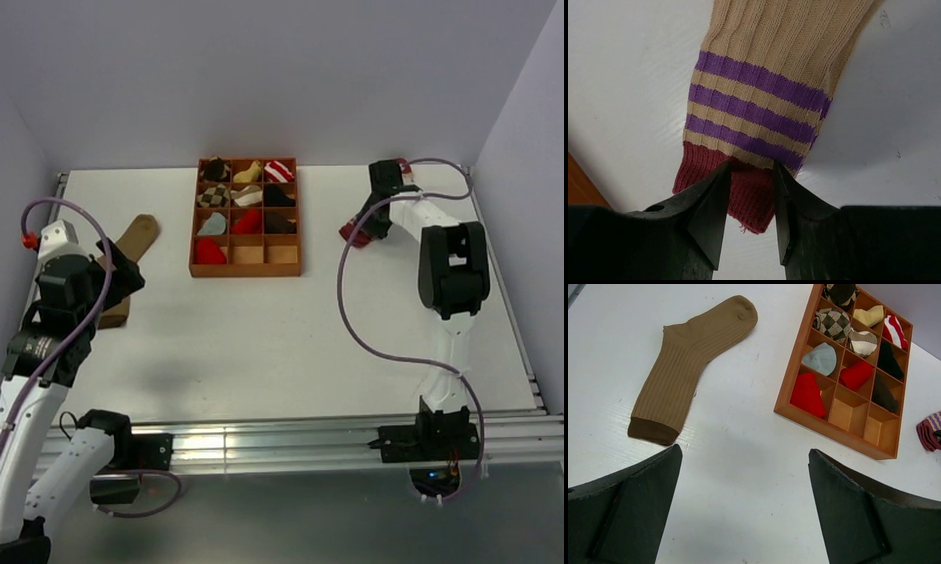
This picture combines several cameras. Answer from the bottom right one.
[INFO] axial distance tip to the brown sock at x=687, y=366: 9.6 inches
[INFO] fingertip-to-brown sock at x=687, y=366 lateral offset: Left by 4.3 inches
